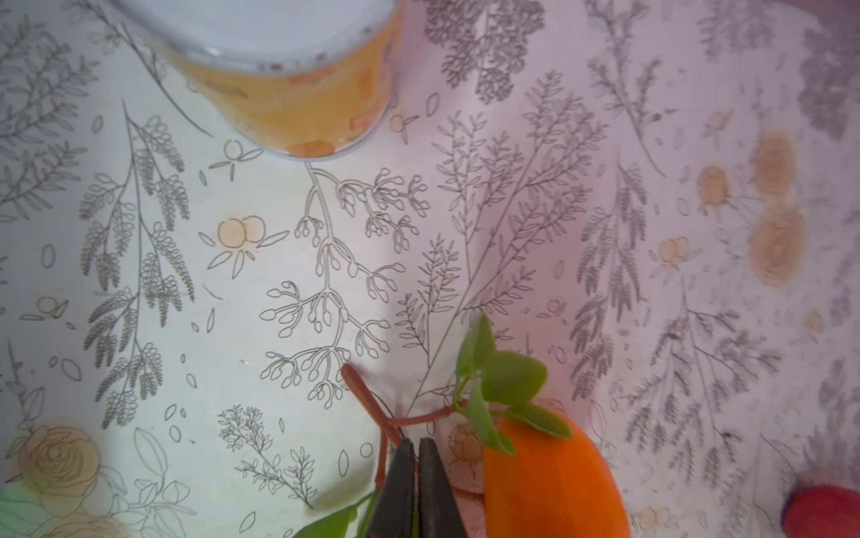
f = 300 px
How far above or below the gripper's pointing line is the round orange-labelled container @ (x=288, y=93) in the wrist camera image?
[A] up by 9.2 cm
[B] down by 9.2 cm
Answer:
[A]
is the leafy twig @ (x=372, y=405) left of the jaws
[A] No
[B] Yes
Answer:
[B]
How far is it, along the gripper's heading, from the fingertips to the leafy twig @ (x=372, y=405)?
[A] 6.9 cm
[B] 4.8 cm
[C] 3.3 cm
[D] 10.0 cm
Answer:
[C]
Where does the round orange-labelled container @ (x=288, y=93) sit laterally compared with the fingertips?
[A] left by 3.0 cm
[B] right by 3.0 cm
Answer:
[A]
What is the forward (approach-axis) distance from the jaw tips to the round orange-labelled container @ (x=288, y=93)?
[A] 2.0 cm
[B] 3.6 cm
Answer:
[A]
